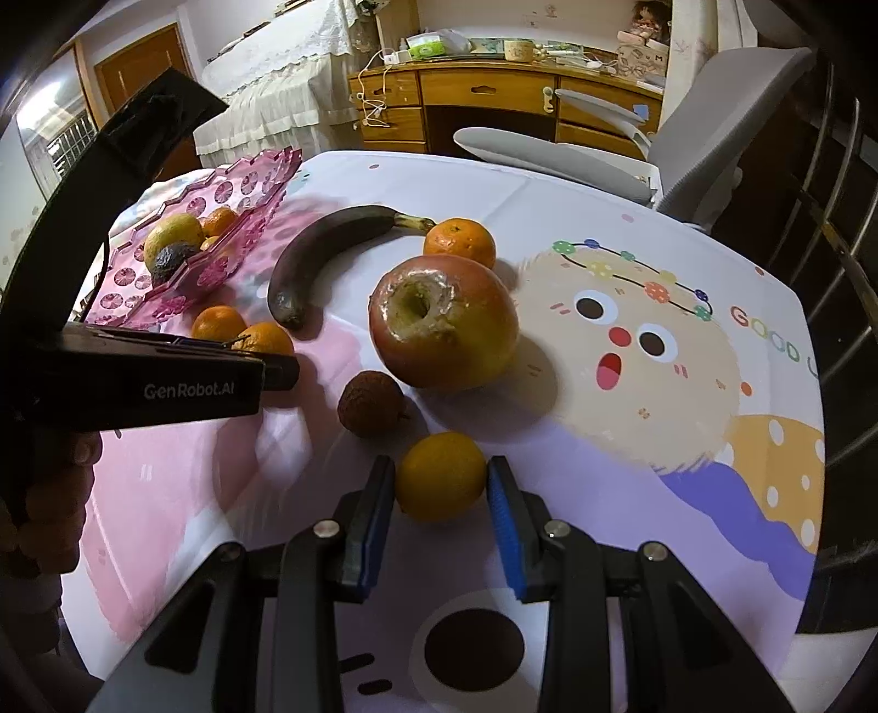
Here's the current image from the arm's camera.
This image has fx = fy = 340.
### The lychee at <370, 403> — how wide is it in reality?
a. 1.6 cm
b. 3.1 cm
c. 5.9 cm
b

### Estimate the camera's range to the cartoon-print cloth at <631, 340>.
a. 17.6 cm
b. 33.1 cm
a

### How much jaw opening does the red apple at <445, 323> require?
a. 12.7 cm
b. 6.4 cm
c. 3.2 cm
b

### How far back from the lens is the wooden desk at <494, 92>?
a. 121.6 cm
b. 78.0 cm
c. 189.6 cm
b

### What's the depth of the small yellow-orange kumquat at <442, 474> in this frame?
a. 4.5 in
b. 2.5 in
a

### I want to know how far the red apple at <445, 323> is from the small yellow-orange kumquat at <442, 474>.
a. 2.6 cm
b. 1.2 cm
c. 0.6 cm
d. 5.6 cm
d

